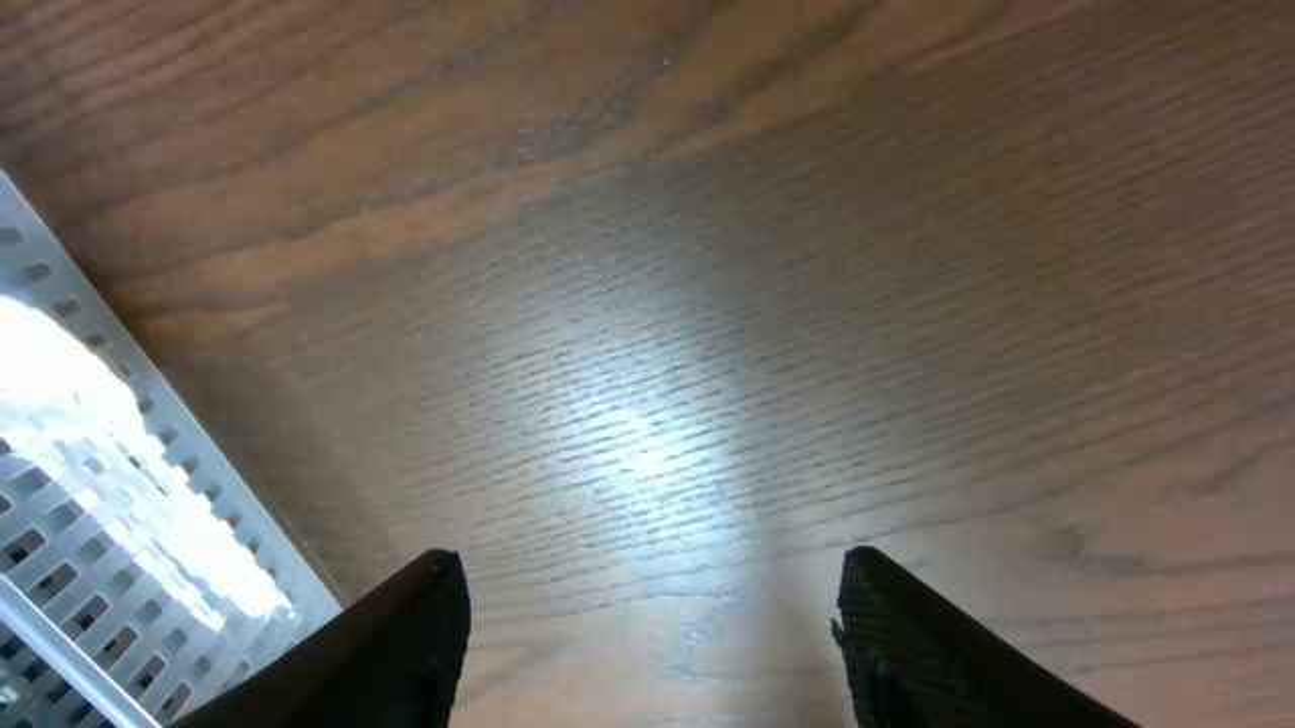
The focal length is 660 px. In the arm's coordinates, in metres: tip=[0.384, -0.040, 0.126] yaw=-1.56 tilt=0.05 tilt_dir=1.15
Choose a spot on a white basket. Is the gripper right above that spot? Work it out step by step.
White basket: pixel (164, 593)
Spot straight below the gripper: (664, 302)
Gap right in the image ≈ -0.167 m
Gap up in the image ≈ -0.091 m
Image right, in the arm's axes = (cos(yaw), sin(yaw)) = (cos(-1.56), sin(-1.56)) = (0.011, -1.000)
Image up, in the arm's axes = (-sin(yaw), cos(yaw)) = (1.000, 0.011)
Move = gap right * image right + gap up * image up = -0.167 * (0.011, -1.000) + (-0.091) * (1.000, 0.011) = (-0.093, 0.166) m
Goal = tip + move = (0.384, -0.040) + (-0.093, 0.166) = (0.291, 0.126) m
Length of the move = sqrt((-0.093)^2 + 0.166^2) = 0.190 m
Lined up (within 0.02 m)? 0.190 >= 0.02, so no
